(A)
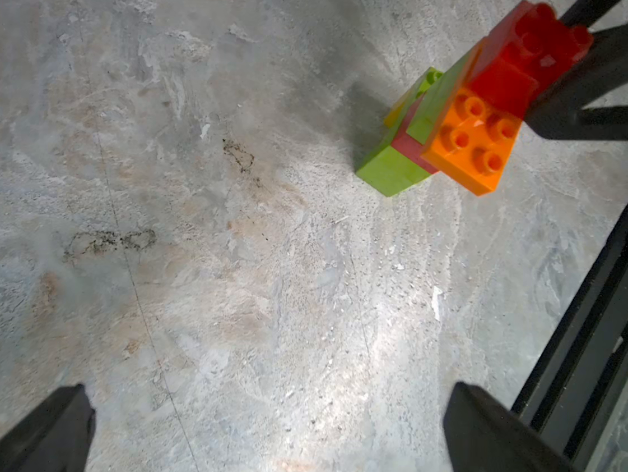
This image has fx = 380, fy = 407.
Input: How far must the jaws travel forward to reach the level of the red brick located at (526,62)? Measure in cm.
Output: approximately 9.6 cm
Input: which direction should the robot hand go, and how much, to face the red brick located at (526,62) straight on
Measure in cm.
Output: 10.6 cm to the right; 6.2 cm up
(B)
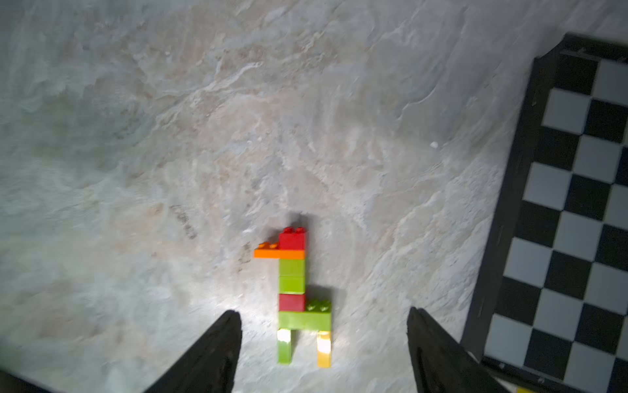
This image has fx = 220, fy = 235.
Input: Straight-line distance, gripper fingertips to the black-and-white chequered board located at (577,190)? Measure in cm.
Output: approximately 31.9 cm
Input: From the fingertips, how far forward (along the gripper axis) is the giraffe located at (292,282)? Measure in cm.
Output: approximately 13.2 cm
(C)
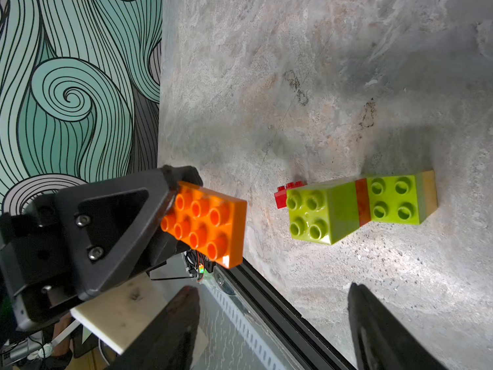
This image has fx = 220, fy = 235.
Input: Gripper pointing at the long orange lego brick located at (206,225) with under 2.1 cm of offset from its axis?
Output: no
